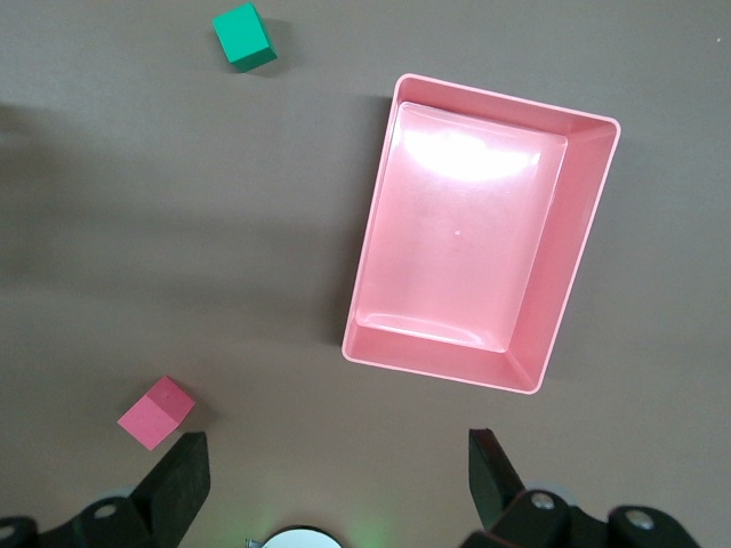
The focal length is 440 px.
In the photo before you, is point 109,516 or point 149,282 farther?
point 149,282

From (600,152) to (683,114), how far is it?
6.55 inches

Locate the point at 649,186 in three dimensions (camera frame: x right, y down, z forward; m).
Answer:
(0.366, -0.116, 0.570)

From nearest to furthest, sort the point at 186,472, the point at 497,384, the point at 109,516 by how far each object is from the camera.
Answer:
1. the point at 109,516
2. the point at 186,472
3. the point at 497,384

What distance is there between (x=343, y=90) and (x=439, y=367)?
36.4 cm

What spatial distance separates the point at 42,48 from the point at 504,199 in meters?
0.606

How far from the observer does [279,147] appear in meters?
0.564

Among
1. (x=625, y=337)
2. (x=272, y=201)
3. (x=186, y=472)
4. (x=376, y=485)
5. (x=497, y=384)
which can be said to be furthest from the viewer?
(x=376, y=485)

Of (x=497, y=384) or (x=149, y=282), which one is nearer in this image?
(x=497, y=384)

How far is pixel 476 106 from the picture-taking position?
50.6 cm

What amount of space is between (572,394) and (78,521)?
659 millimetres

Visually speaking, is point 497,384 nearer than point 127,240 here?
Yes

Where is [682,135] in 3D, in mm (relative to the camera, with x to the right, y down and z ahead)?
(398, -178, 554)

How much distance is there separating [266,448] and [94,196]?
1.403 feet

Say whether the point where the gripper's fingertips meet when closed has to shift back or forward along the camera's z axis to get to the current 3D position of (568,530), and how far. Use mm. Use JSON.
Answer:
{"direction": "back", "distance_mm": 68}

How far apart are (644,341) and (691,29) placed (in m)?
0.400

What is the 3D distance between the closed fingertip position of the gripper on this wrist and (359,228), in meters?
0.440

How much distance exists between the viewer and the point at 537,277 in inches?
22.78

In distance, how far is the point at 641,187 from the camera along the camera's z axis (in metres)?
0.570

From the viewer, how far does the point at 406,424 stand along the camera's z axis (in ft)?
2.135

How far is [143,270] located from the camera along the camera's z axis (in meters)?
0.602

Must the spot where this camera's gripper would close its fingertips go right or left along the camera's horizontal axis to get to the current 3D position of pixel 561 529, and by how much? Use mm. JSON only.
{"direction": "right", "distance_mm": 52}

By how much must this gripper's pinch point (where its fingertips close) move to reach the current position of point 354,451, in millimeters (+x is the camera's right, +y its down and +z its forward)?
(-10, 204, 498)

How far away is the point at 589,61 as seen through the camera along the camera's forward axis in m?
0.537

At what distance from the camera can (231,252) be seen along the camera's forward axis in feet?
1.953

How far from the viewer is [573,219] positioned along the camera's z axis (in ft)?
1.698

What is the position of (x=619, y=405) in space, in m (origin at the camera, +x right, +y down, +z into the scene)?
(0.367, 0.190, 0.640)
